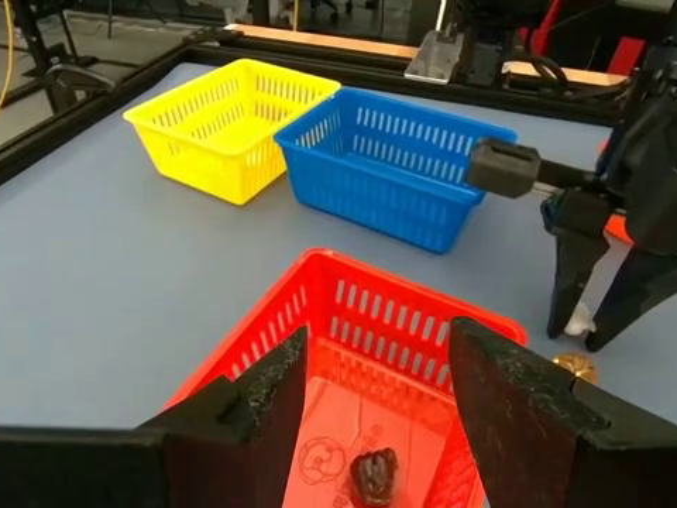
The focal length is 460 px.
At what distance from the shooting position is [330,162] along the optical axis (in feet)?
1.02

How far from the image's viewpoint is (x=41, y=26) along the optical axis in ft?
9.47

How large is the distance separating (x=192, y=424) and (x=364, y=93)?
14.60 inches

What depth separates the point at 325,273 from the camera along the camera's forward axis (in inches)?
9.44

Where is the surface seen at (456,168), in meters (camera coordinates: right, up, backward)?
(0.097, 0.070, -0.379)

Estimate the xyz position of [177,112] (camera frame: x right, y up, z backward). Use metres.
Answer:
(-0.138, 0.121, -0.386)

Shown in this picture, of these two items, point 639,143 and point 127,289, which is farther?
point 127,289

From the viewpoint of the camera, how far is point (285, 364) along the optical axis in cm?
8.0

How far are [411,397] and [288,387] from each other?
0.17m

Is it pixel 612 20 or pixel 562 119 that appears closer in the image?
pixel 562 119

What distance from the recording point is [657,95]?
20.1cm

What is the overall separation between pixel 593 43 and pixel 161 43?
9.769ft

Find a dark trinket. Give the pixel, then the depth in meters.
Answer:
(373, 473), 0.205 meters

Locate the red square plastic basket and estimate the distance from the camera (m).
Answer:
(406,305), 0.225 m

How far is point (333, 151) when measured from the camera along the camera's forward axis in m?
0.40

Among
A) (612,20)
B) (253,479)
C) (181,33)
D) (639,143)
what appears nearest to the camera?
(253,479)

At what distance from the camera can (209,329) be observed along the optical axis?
0.878 feet

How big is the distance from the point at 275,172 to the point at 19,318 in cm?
20.7

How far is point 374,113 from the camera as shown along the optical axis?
0.39 metres
